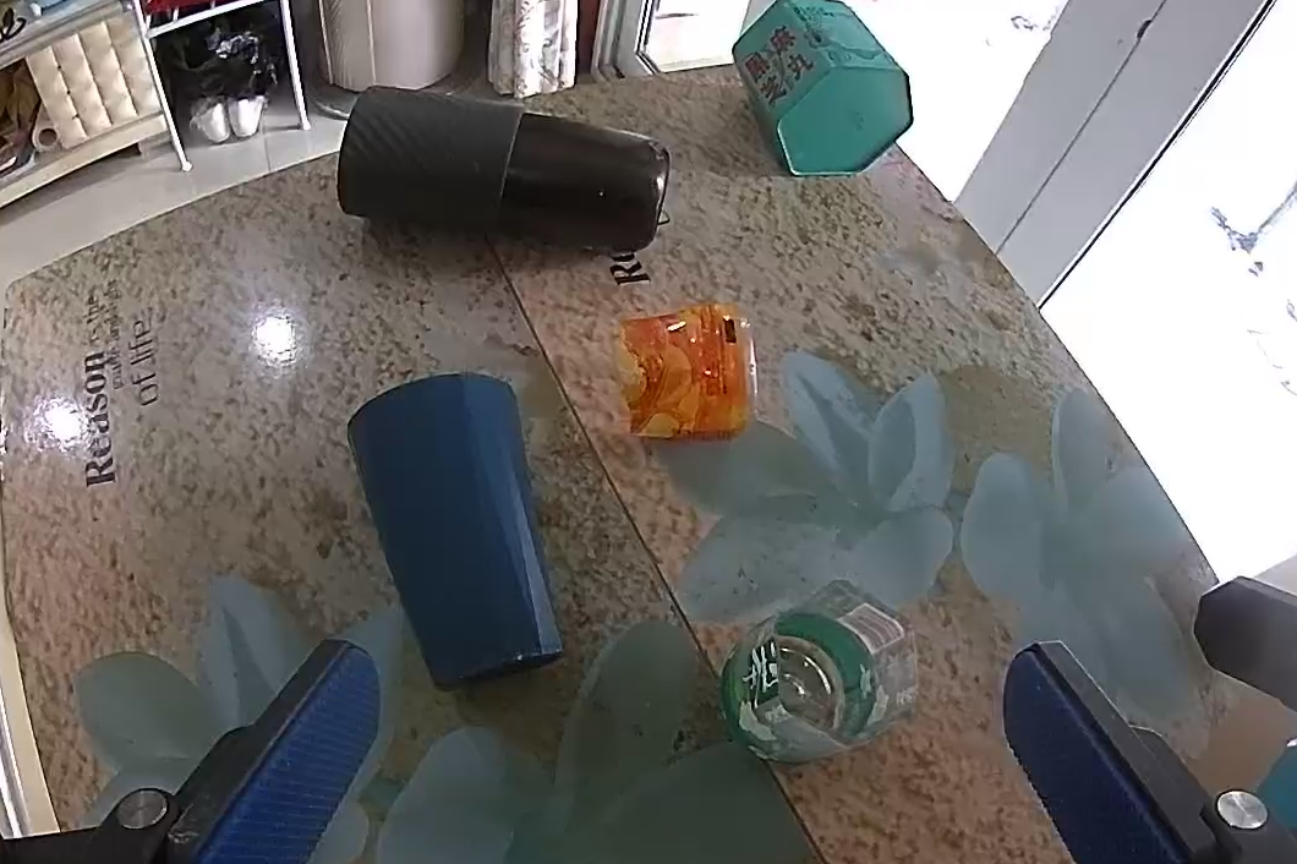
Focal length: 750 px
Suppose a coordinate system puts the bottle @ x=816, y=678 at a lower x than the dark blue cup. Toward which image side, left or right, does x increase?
Left.
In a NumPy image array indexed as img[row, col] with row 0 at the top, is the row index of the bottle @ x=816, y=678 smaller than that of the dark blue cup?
No.
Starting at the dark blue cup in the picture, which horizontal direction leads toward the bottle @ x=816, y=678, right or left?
Right.
